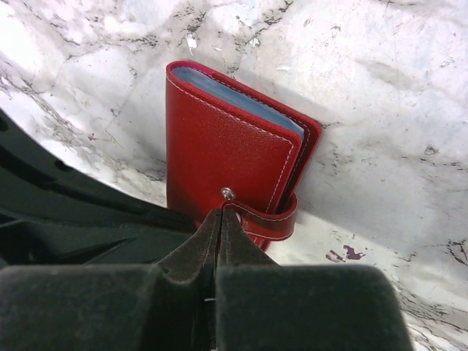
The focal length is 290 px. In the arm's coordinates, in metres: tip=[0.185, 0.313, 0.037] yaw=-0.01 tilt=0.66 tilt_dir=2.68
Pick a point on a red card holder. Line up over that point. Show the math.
Red card holder: at (232, 159)
Where the gripper would land: (251, 190)
Error right in the picture ≈ 0.004 m
Error up in the picture ≈ 0.033 m
Picture right, in the arm's axes = (cos(yaw), sin(yaw)) = (cos(-0.01), sin(-0.01)) = (1.000, -0.010)
Picture up, in the arm's axes = (-sin(yaw), cos(yaw)) = (0.010, 1.000)
Move = error right × picture right + error up × picture up = 0.004 × (1.000, -0.010) + 0.033 × (0.010, 1.000) = (0.004, 0.033) m
Goal = tip + move = (0.185, 0.313) + (0.004, 0.033) = (0.189, 0.346) m
Distance to move = √(0.004² + 0.033²) = 0.033 m
Lined up already (within 0.02 m)? 0.033 ≥ 0.02, so no
